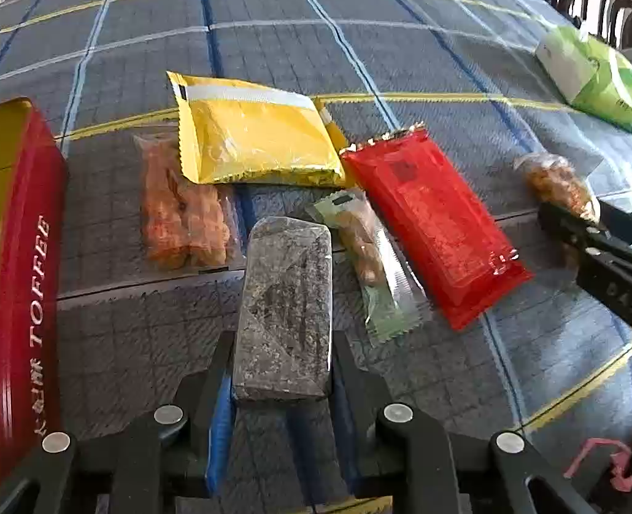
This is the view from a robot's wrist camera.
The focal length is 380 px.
Query: Nearer to camera: the yellow pouch at 256,136, or the point at 10,80? Use a full sentence.
Result: Checking the yellow pouch at 256,136 against the point at 10,80, the one with less depth is the yellow pouch at 256,136.
Query: distance camera the small green packet at 369,258
Give it in meters. Use a full sentence.
Result: Relative to the camera, the small green packet at 369,258 sits at a depth of 0.163 m.
Query: Which one is farther, camera-wise: the point at 205,462 or the dark seed bar at 285,307? Use a full sentence.
Result: Seen from the camera, of the point at 205,462 and the dark seed bar at 285,307 the further one is the dark seed bar at 285,307.
Query: Let me know the depth of the orange snack bag at 182,221. Give it in meters. Use a full sentence.
Result: Looking through the camera, the orange snack bag at 182,221 is about 0.151 m away.
Query: Check which of the point at 312,277 and the point at 412,401 is farther from the camera. Use a full sentence.
Result: Of the point at 312,277 and the point at 412,401, the camera is farther from the point at 412,401.
